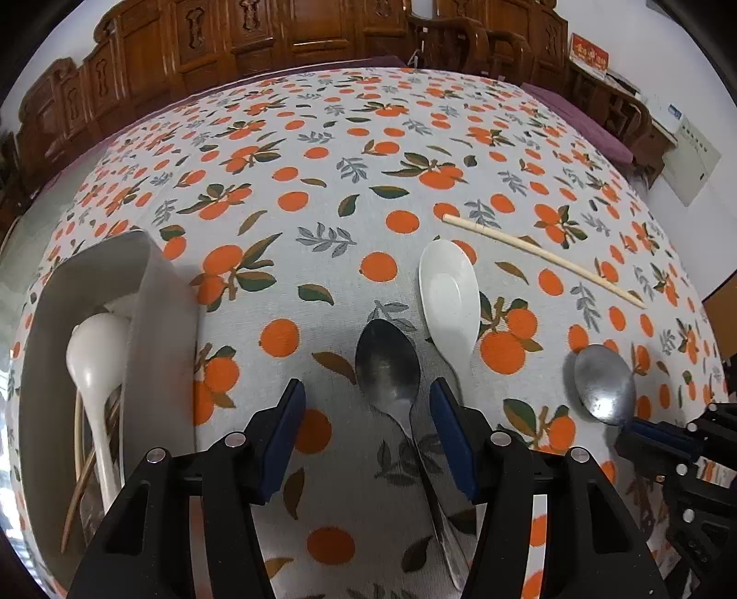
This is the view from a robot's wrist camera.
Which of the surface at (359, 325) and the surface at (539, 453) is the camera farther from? The surface at (359, 325).
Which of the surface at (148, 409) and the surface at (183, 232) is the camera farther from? The surface at (183, 232).
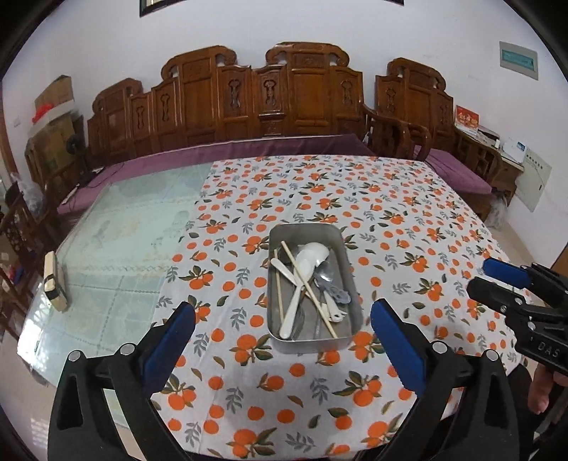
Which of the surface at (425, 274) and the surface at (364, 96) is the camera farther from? The surface at (364, 96).
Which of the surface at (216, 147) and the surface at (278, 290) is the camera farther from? The surface at (216, 147).
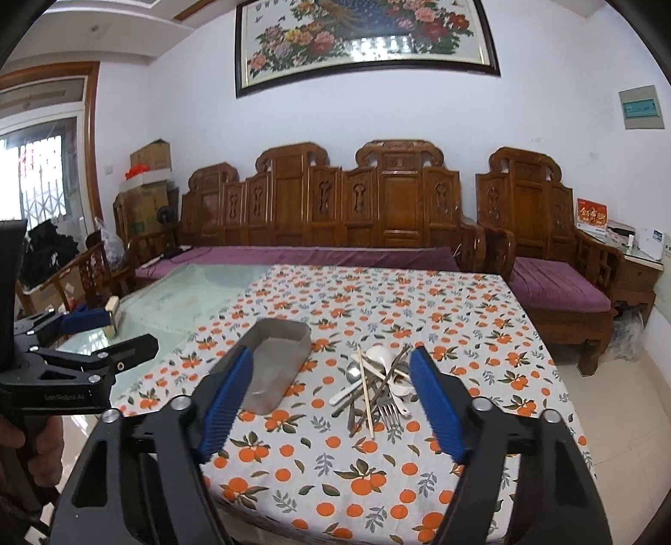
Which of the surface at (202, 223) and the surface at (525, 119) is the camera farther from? The surface at (202, 223).
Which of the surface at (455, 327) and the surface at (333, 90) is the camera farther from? The surface at (333, 90).
